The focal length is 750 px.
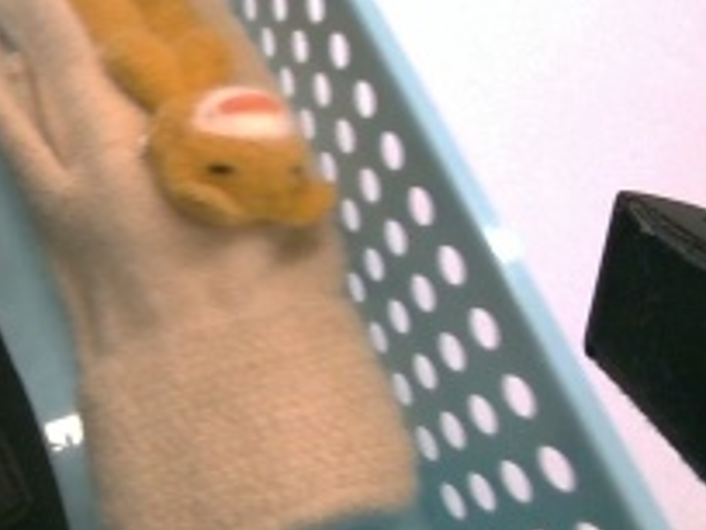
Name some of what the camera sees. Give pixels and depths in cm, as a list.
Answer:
- basket [462, 351]: 17.4 cm
- beige glove [216, 351]: 17.0 cm

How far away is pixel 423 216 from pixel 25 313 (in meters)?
0.113

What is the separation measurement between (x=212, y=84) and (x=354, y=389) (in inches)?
3.43

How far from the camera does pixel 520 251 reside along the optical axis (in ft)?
0.857

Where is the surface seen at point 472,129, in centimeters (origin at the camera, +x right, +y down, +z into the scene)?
(4.1, -4.8, 27.7)

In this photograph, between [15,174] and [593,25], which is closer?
[15,174]

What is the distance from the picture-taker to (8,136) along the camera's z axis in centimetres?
18.6

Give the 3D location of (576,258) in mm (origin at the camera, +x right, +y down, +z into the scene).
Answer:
(72, -3, 266)

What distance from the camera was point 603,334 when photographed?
4.04 inches

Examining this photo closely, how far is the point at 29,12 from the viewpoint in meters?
0.207

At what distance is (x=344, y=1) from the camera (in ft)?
0.594

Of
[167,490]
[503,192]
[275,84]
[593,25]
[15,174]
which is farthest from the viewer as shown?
[593,25]

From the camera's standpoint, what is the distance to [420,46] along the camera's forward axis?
0.286m

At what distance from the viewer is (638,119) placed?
0.985ft

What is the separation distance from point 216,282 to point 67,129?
5.9cm

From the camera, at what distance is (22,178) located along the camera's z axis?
0.609ft

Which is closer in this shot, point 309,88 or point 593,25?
point 309,88
